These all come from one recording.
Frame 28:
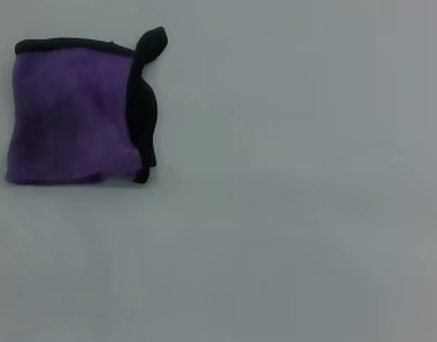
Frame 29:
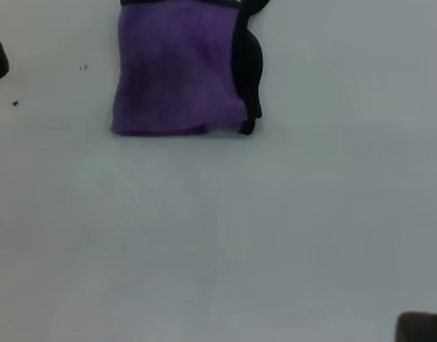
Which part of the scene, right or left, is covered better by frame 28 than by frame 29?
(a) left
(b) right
b
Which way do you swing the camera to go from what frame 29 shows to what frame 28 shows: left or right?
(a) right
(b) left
a
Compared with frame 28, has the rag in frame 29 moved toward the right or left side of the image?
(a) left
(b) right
b
